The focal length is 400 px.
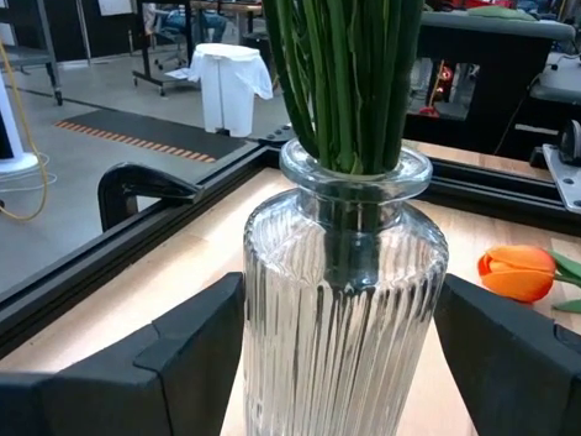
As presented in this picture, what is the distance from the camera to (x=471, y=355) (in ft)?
0.28

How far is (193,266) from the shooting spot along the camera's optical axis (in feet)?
0.88

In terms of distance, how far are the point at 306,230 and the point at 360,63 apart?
3.8cm

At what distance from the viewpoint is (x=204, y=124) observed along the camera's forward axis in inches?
127.33

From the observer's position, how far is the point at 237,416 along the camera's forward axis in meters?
0.17

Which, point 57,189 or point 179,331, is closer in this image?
point 179,331

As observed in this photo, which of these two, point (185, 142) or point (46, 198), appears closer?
point (46, 198)

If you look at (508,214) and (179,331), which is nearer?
(179,331)

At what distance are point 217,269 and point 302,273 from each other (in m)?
0.18

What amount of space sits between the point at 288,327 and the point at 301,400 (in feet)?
0.08

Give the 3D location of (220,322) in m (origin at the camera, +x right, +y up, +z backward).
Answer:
(-0.015, -0.022, -0.083)

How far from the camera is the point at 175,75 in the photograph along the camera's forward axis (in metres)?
4.06

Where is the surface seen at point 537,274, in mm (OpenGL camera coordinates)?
(150, -34, -236)

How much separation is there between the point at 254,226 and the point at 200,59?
3.02 meters

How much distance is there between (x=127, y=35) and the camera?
501.6 cm

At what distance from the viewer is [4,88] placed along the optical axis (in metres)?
2.23

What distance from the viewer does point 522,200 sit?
1.115ft
